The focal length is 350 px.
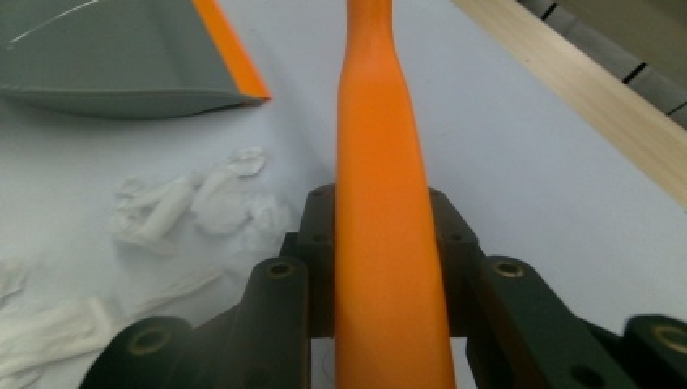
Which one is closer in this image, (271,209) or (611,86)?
(271,209)

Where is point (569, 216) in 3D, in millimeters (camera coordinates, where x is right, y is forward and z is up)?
(111, 172, -11)

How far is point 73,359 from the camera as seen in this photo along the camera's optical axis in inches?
4.59

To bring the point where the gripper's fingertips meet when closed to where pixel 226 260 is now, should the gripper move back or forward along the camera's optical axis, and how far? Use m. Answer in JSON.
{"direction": "forward", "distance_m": 0.029}

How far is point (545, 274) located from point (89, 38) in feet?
0.890

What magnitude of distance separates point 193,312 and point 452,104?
0.568 feet

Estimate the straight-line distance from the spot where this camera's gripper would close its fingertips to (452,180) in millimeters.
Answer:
80

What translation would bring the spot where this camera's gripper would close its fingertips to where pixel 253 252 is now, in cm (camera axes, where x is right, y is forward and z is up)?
(-4.5, 3.2, -1.7)

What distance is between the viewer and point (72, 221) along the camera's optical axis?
0.143 m

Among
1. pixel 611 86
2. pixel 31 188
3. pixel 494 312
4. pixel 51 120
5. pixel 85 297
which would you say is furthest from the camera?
pixel 611 86

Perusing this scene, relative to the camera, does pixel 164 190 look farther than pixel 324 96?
No

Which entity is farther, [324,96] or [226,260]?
[324,96]

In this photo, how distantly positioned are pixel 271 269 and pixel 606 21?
138.1 cm

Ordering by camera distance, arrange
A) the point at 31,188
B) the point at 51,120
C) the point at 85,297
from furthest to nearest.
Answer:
1. the point at 51,120
2. the point at 31,188
3. the point at 85,297

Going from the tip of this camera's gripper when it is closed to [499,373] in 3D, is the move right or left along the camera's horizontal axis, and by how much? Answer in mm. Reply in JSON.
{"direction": "right", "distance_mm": 19}

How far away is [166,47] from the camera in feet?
0.667

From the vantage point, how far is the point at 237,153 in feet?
0.560

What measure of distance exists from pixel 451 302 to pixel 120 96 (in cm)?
16.2

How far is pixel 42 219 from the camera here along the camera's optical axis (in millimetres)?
142

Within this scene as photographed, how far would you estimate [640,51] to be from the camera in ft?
3.295

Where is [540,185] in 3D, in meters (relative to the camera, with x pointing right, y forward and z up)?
(0.102, 0.181, 0.004)

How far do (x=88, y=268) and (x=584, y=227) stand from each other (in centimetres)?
21.7

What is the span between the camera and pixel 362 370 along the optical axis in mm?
64

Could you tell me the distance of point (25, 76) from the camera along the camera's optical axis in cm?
18.1

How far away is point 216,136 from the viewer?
17.6cm

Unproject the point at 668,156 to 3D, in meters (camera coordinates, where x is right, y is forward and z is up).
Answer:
(0.218, 0.235, 0.025)

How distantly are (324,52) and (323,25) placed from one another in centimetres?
3.1
